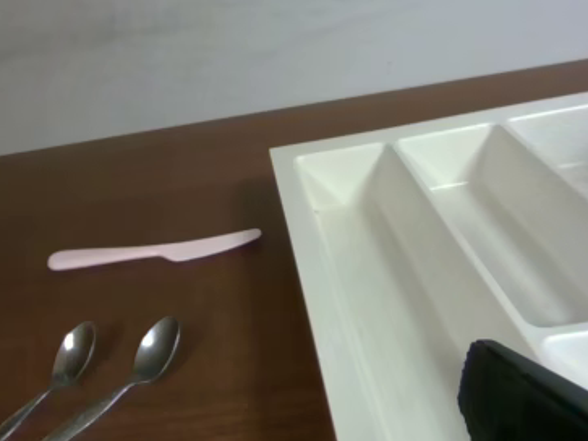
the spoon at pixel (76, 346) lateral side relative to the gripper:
Left.
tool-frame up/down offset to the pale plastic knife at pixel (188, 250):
Down 15.4 centimeters.
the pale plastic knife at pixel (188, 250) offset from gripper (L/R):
Left 2.2 centimeters.
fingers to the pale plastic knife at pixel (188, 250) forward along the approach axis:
27.6 centimeters.
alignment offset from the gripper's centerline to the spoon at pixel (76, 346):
Left 8.9 centimeters, down 16.6 centimeters.
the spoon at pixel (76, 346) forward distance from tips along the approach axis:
18.4 centimeters.
